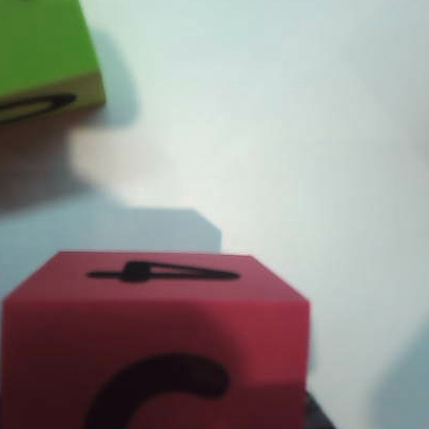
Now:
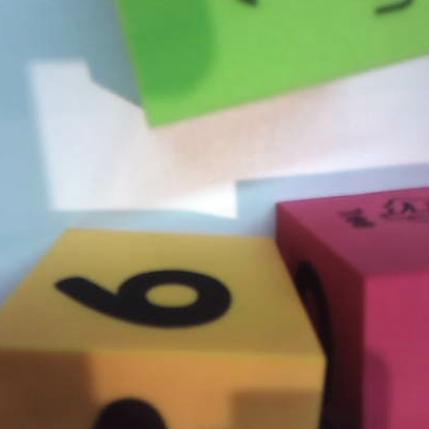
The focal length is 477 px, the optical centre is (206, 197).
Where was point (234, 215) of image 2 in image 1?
out of view
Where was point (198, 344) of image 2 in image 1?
out of view
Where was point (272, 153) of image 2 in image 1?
out of view
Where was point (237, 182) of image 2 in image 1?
out of view
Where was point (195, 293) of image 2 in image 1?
out of view
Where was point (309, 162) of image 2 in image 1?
out of view
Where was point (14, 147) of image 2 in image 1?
out of view
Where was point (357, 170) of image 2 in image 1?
out of view
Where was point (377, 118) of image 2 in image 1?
out of view
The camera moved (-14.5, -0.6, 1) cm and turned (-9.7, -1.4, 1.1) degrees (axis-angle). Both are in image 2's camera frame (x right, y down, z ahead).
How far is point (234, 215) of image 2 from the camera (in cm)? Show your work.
Match in image 1: out of view, so can't triangulate
Depth by eye ~ 12.3 cm
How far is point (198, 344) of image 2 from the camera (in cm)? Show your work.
Match in image 1: out of view, so can't triangulate
Depth by eye ~ 6.9 cm
